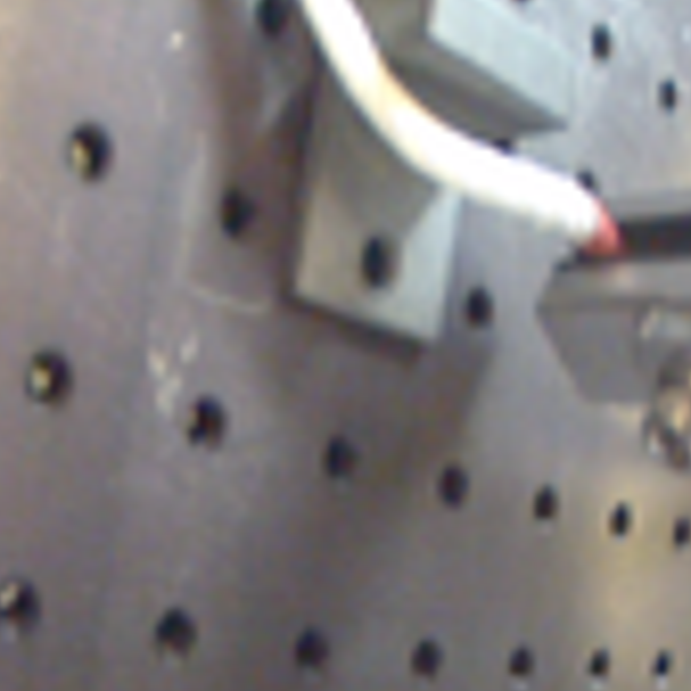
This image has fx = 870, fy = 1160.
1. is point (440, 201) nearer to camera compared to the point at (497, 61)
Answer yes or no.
No.
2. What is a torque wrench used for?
Tightening bolts to a set torque
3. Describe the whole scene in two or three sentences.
The blurry photo shows a grey surface with rows of dark round holes. A thick white cable curves down from the top towards a dark grey part at the right edge, and its end looks reddish. Some lighter grey blocks or brackets sit near the top, and the lower part of the surface is mostly clear.
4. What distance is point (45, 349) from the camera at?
Roughly 11.5 centimeters.
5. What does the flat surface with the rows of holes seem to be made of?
It seems to be made of metal.
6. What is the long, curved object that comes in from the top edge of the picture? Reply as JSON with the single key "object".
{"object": "white cable"}
